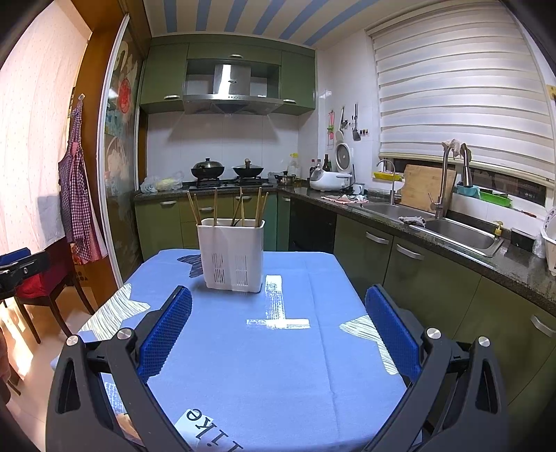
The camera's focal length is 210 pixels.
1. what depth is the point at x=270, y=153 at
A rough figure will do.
I'd estimate 235 cm.
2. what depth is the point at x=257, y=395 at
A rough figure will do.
I'd estimate 23 cm.
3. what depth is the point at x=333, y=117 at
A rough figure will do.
I'd estimate 186 cm.
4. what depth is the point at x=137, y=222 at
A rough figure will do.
I'd estimate 155 cm.
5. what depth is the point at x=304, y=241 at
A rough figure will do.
I'd estimate 152 cm.
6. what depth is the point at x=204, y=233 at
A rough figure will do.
I'd estimate 44 cm.
